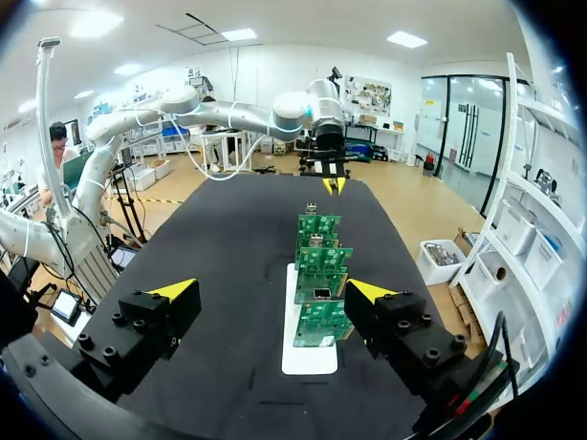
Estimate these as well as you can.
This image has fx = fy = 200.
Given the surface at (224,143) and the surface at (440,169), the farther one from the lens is the surface at (440,169).
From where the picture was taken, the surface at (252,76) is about 331 cm away.
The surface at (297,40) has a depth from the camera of 281 cm.
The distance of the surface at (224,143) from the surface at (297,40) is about 271 cm.
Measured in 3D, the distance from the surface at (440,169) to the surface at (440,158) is 22 cm.
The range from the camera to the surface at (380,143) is 394 cm.
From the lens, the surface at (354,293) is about 10 cm away.
